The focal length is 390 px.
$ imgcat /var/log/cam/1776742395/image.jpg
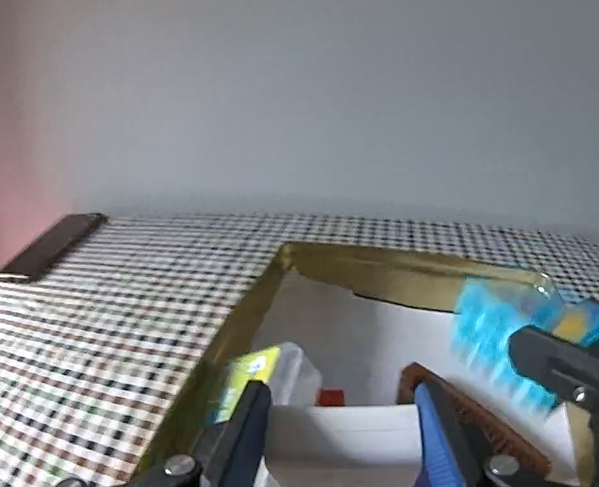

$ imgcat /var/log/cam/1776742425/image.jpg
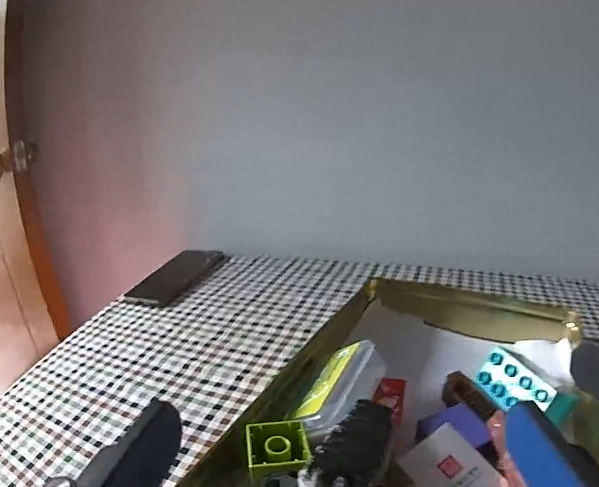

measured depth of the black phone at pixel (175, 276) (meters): 0.492
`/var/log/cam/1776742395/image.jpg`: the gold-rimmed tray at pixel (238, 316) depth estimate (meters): 0.209
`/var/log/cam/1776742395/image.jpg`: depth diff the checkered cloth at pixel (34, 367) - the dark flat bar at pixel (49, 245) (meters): -0.168
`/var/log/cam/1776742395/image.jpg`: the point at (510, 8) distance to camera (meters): 0.324
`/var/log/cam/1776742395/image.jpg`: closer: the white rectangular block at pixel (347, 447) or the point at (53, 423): white rectangular block at pixel (347, 447)
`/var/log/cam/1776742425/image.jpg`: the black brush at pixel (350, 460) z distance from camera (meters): 0.146
